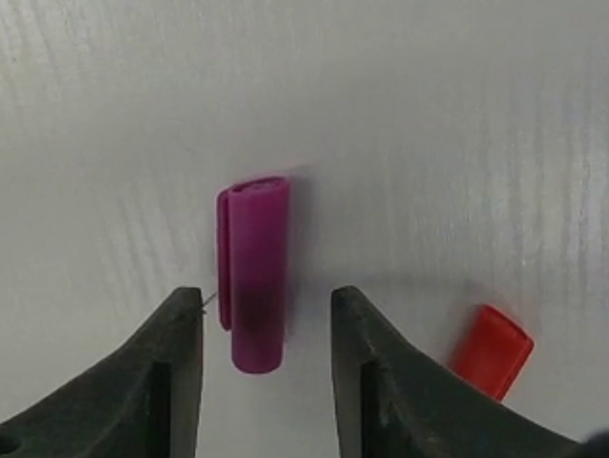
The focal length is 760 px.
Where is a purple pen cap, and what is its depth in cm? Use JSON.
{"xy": [251, 211], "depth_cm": 14.3}
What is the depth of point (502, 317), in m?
0.152
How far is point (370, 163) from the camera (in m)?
0.146
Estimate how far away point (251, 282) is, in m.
0.150
